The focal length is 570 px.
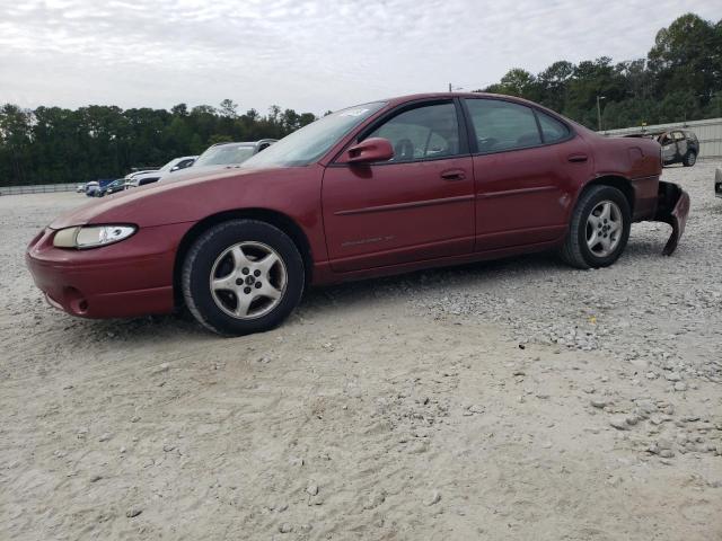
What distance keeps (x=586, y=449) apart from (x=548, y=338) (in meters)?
1.18

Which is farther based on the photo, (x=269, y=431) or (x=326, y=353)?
(x=326, y=353)

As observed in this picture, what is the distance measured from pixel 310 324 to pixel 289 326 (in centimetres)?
14

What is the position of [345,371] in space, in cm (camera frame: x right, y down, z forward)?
(-8, 52, 294)

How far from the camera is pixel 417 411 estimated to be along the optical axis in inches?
96.7

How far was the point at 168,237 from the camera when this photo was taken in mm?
3393

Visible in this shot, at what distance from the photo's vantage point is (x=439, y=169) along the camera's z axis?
413 cm

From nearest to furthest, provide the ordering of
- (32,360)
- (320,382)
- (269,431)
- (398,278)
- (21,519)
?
(21,519) → (269,431) → (320,382) → (32,360) → (398,278)

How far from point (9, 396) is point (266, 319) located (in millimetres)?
1422

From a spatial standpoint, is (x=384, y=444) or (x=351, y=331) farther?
(x=351, y=331)

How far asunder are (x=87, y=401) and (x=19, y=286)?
3.57m

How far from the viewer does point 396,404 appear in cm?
254

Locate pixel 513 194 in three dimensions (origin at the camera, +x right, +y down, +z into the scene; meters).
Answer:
(1.18, -0.59, 4.40)

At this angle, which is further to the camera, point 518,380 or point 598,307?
point 598,307

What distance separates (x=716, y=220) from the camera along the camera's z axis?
711 centimetres

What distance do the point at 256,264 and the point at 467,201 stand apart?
165cm

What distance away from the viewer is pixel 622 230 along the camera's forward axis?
16.1 feet

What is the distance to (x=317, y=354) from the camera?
3201mm

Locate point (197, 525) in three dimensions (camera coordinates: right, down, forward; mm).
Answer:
(-523, 820, 1824)

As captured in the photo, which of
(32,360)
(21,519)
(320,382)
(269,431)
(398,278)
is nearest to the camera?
(21,519)

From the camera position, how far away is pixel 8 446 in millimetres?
2387

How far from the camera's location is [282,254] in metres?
3.63

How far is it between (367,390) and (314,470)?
0.67 m
